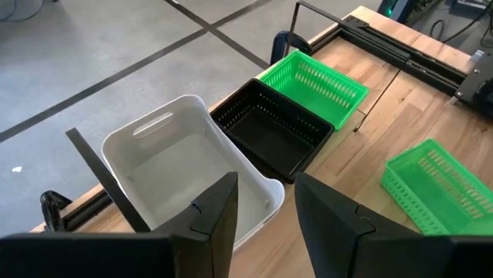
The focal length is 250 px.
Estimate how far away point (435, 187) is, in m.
0.433
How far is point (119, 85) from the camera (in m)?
1.732
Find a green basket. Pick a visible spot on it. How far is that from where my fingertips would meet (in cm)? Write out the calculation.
Where the fingertips would meet: at (271, 184), depth ≈ 11.0 cm
Green basket: at (441, 194), depth ≈ 42.8 cm
Forward = object depth - fingertip depth = 42.8 - 11.0 = 31.8 cm
Right of the fingertips ≈ 32.4 cm
Down from the fingertips ≈ 7.3 cm
Distance = √(forward² + right² + down²) = √(31.8² + 32.4² + 7.3²) = 46.0 cm
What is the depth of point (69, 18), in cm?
215.1
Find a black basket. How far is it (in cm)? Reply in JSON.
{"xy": [280, 134], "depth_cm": 47.2}
